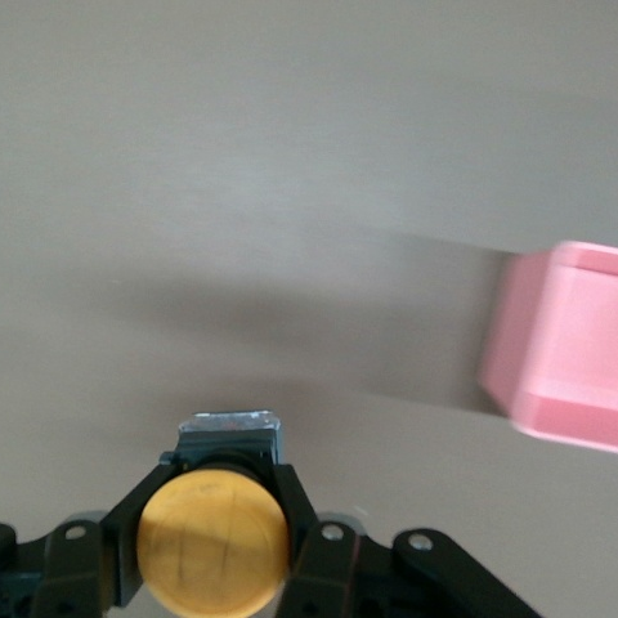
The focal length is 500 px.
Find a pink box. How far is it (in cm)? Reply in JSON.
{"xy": [574, 363], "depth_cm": 33.9}
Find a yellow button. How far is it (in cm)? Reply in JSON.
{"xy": [211, 540], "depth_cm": 12.4}
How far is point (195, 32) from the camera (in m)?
0.32
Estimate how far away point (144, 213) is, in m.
0.33
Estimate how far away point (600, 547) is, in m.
0.36
